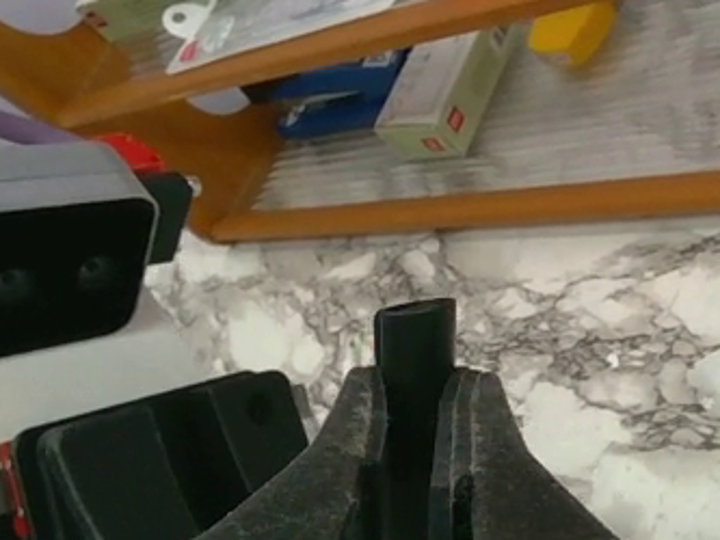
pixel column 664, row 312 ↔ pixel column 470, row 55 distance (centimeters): 22
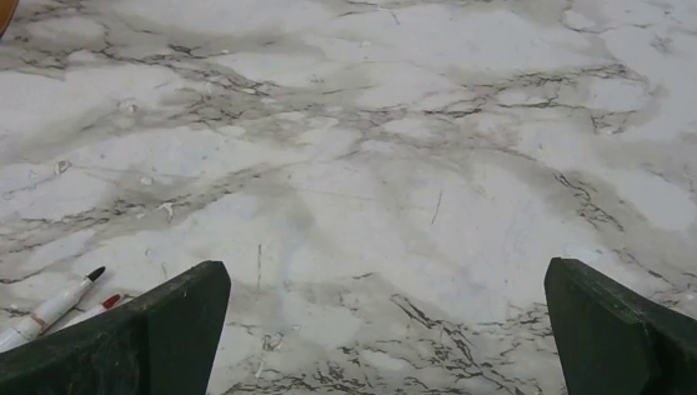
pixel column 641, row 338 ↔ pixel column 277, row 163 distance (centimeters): 20
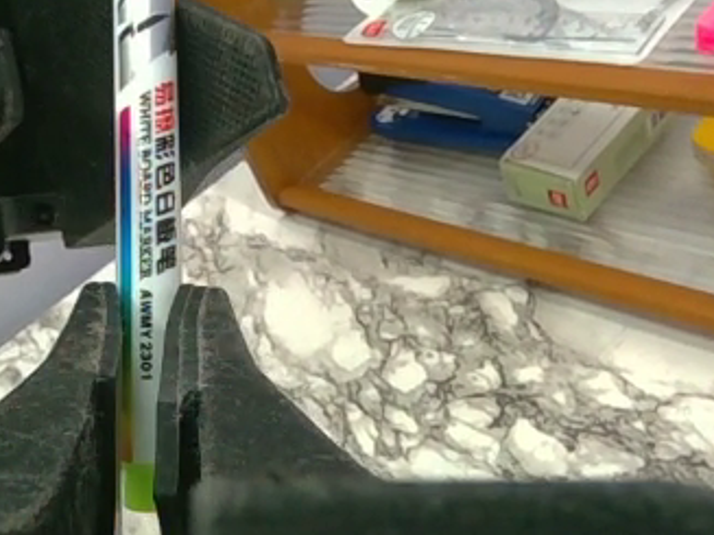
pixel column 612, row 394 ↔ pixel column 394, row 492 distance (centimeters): 49
